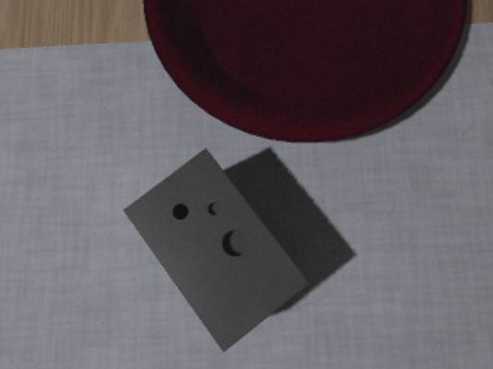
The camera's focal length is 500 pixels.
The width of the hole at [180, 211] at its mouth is 0.008 m.
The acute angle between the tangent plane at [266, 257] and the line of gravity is 90 degrees.
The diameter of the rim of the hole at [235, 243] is 0.013 m.
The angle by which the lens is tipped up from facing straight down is 8 degrees.
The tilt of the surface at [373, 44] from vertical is 90 degrees.
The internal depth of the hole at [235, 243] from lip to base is 0.008 m.
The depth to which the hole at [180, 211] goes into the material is 0.016 m.
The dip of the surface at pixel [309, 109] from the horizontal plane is 30 degrees.
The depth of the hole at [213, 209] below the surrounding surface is 0.005 m.
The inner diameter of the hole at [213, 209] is 0.006 m.
